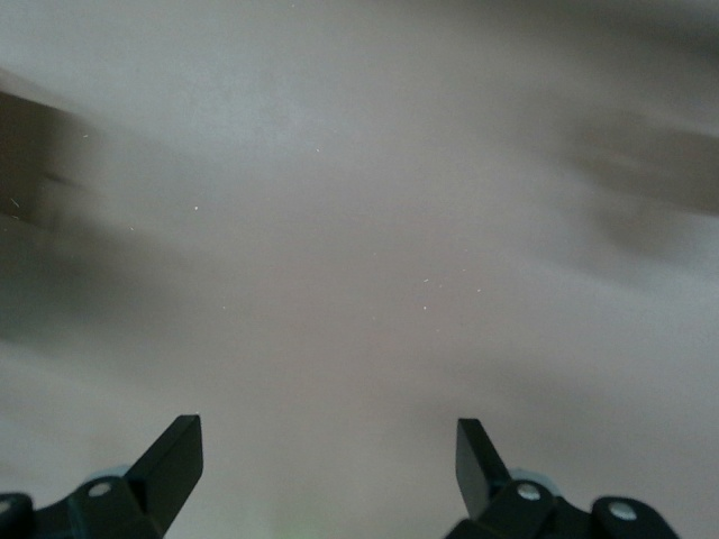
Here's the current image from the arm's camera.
The estimated depth of the spot at (x=190, y=26) from the camera is 58.4 cm.
Straight-line distance, the spot at (x=175, y=319) to the spot at (x=190, y=26): 41.0 cm.
Along the camera's viewing axis, the spot at (x=679, y=96) is 55.0 cm out.
The camera sees the spot at (x=340, y=291) at a depth of 61.6 cm.
Looking through the camera, the spot at (x=26, y=56) is about 60.6 cm away.
